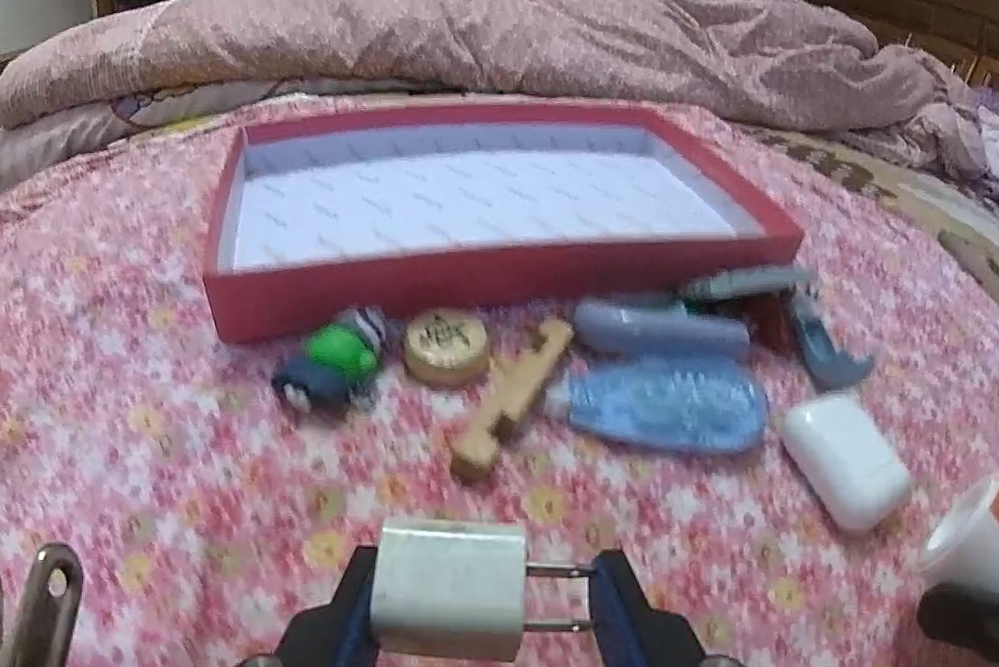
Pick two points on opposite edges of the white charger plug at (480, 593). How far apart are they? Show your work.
Actual size ≈ 2.6 cm
Opposite edges: (476, 659), (486, 523)
Size in the image = √((486 − 476)² + (659 − 523)²) = 136 px
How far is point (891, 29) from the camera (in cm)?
109.7
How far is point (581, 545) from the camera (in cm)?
16.3
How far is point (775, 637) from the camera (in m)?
0.146
